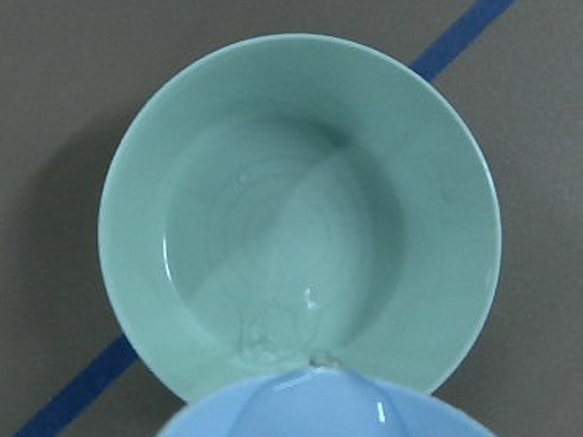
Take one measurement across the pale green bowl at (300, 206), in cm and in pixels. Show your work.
Physical size ≈ 12.1 cm
Opposite edges: (100, 222), (497, 207)
Size in the image = sqrt((497 - 100)^2 + (222 - 207)^2) = 397 px
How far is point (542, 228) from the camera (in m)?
0.268
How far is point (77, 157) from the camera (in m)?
0.255
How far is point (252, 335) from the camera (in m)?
0.245
